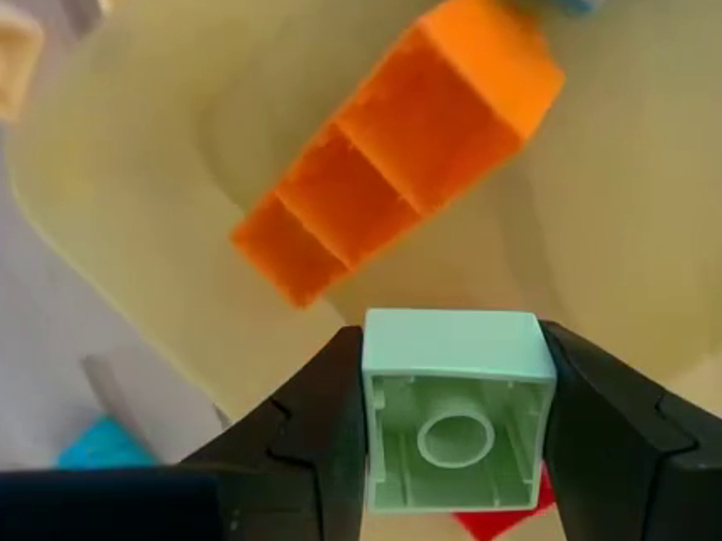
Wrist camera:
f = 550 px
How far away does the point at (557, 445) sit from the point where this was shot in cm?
8.6 cm
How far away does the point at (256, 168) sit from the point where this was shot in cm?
18.5 cm
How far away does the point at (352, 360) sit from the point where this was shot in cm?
8.8 cm
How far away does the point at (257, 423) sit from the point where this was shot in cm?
6.9 cm
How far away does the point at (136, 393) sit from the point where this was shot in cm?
22.0 cm
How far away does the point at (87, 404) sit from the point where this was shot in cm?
22.5 cm
